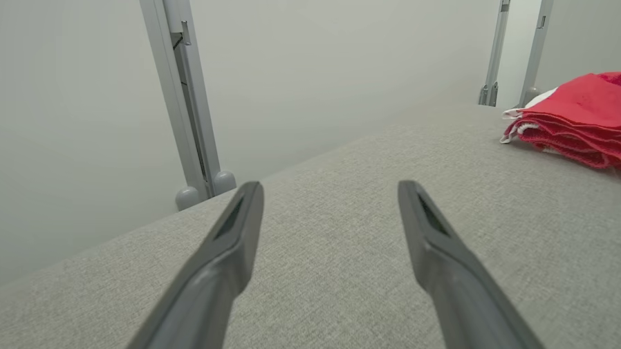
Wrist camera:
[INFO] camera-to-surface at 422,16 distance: 83.1 centimetres
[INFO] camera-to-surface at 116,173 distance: 52.4 centimetres
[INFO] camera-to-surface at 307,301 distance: 21.9 centimetres
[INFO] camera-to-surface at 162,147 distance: 55.5 centimetres
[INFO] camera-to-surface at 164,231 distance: 31.9 centimetres
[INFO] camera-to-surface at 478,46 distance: 103.8 centimetres
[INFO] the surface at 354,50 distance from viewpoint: 73.6 centimetres
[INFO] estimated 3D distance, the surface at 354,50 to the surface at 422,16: 24.5 centimetres
